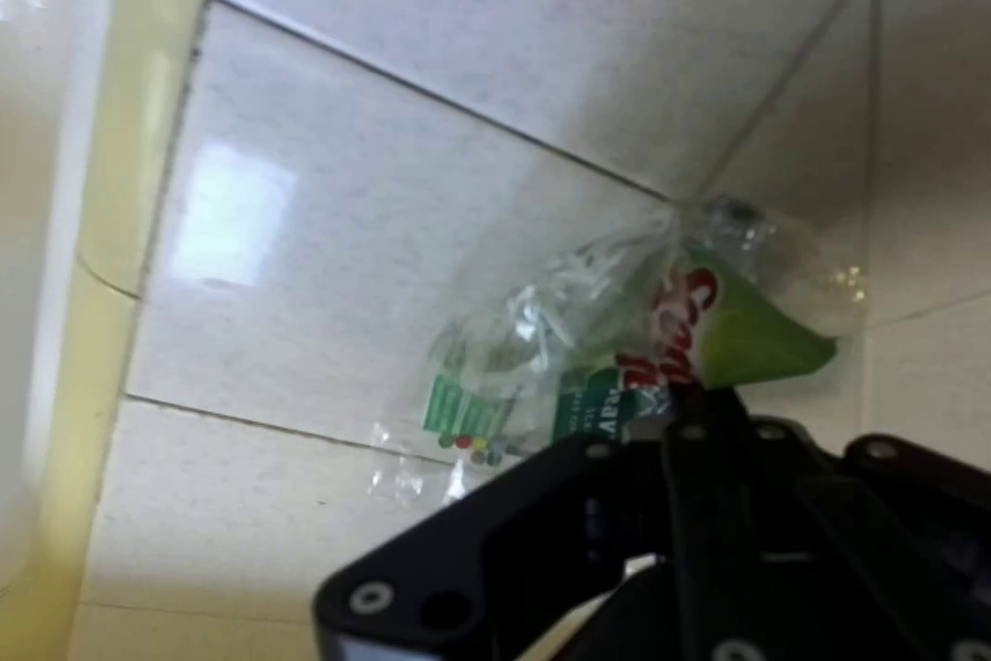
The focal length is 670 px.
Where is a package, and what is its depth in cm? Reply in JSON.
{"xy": [705, 299], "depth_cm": 15.0}
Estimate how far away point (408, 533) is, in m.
0.098
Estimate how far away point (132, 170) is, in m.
0.138
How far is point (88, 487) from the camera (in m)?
0.198
